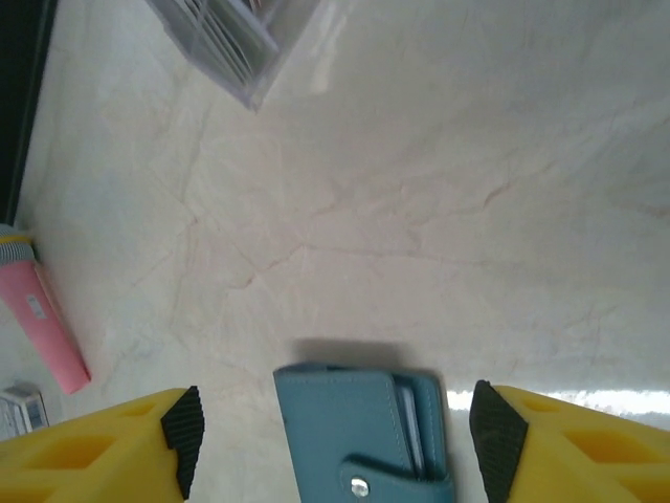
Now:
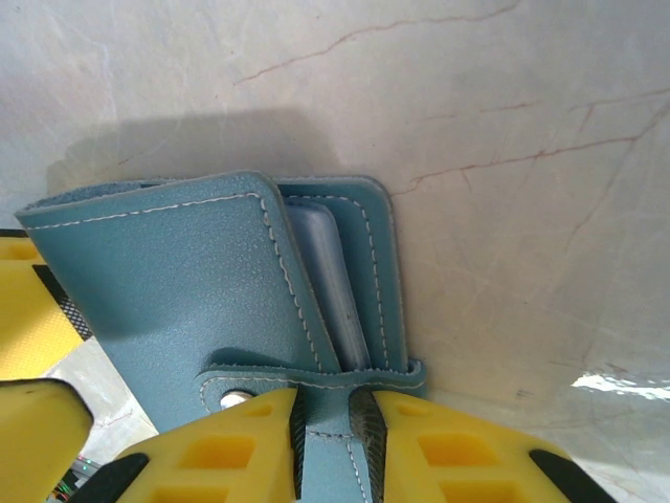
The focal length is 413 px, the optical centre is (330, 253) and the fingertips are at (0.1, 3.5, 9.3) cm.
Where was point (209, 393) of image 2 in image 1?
[345, 475]
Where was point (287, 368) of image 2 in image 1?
[385, 468]
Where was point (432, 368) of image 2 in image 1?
[457, 469]
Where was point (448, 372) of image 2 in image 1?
[465, 470]
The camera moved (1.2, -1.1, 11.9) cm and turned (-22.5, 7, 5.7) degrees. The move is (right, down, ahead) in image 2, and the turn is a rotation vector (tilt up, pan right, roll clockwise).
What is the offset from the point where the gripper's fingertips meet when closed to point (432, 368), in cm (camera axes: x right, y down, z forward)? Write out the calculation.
Same point in image 1: (457, 469)
Lens distortion: small
With the camera's turn undone = (457, 469) rotated by (22.5, -7, -5.7) degrees = (403, 278)
Parallax in y = 278 - 368 = -90 px
Pixels from centre = 278 - 253 = 25 px
Depth = (focal length · move down - pixels from centre · move ahead) / parallax = (413 · (-1.1) - 25 · 11.9) / (-90) = (-454.3 - 297.5) / (-90) = -751.8 / (-90) = 8.4 cm
Right of the camera = (x - centre x) · depth / focal length = (432 - 330) · 8.4 / 413 = 2.1 cm
Down from the camera = (y - centre y) · depth / focal length = (368 - 253) · 8.4 / 413 = 2.3 cm
Offset = (right, down, depth) - fingertips = (2.1, 2.3, 8.4) - (0.1, 3.5, 9.3) = (2.0, -1.2, -0.9) cm
Would the fingertips close on that exact spot? maybe
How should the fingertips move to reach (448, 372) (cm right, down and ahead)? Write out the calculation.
Same point in image 1: (465, 470)
Lens distortion: small
With the camera's turn undone = (465, 470) rotated by (22.5, -7, -5.7) degrees = (410, 278)
Parallax in y = 278 - 372 = -94 px
Pixels from centre = 278 - 253 = 25 px
Depth = (focal length · move down - pixels from centre · move ahead) / parallax = (413 · (-1.1) - 25 · 11.9) / (-94) = (-454.3 - 297.5) / (-94) = -751.8 / (-94) = 8.0 cm
Right of the camera = (x - centre x) · depth / focal length = (448 - 330) · 8.0 / 413 = 2.3 cm
Down from the camera = (y - centre y) · depth / focal length = (372 - 253) · 8.0 / 413 = 2.3 cm
Offset = (right, down, depth) - fingertips = (2.3, 2.3, 8.0) - (0.1, 3.5, 9.3) = (2.2, -1.2, -1.3) cm
Would the fingertips close on that exact spot? maybe
